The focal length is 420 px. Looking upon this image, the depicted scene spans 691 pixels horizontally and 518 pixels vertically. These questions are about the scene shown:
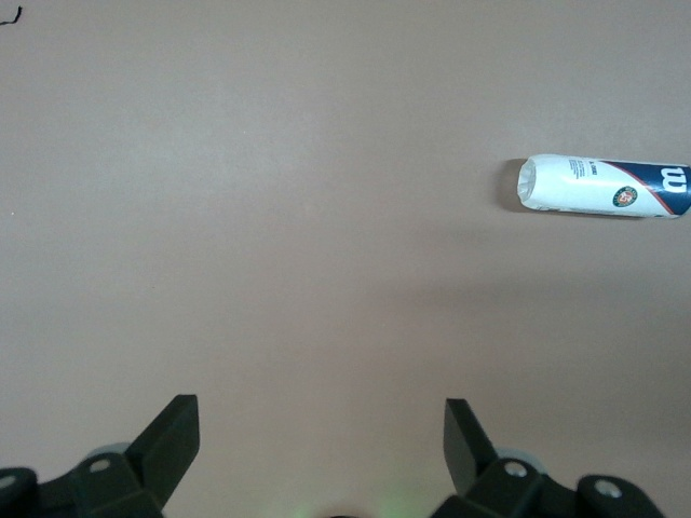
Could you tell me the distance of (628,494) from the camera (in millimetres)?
95

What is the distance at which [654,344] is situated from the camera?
656 millimetres

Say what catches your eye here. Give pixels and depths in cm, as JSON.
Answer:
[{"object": "Wilson ball can", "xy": [604, 187], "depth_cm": 53.6}]

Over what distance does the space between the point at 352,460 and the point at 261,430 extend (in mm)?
158

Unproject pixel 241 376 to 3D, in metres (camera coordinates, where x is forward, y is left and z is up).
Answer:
(0.665, 0.171, -0.179)

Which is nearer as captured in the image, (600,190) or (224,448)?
(600,190)

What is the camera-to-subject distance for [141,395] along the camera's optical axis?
67.2 cm

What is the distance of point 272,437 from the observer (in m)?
0.69

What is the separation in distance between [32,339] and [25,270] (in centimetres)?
11.1

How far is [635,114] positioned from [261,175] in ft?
1.78

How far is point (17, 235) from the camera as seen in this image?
62.8 centimetres

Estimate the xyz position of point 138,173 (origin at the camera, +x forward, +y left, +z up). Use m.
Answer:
(0.611, 0.309, 0.133)

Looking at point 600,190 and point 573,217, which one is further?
point 573,217

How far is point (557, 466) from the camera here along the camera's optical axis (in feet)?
2.28

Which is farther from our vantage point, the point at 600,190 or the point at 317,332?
the point at 317,332

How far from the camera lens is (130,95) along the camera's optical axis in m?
0.59

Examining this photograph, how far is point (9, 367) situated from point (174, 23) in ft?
1.94

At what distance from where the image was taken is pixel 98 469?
10.1 cm
